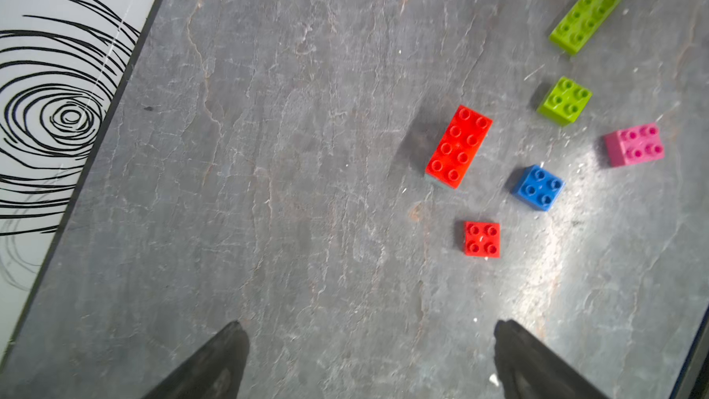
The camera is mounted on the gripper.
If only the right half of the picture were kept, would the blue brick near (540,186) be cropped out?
no

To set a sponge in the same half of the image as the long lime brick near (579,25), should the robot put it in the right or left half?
right

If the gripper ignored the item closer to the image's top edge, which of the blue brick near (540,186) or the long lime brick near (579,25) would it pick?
the blue brick

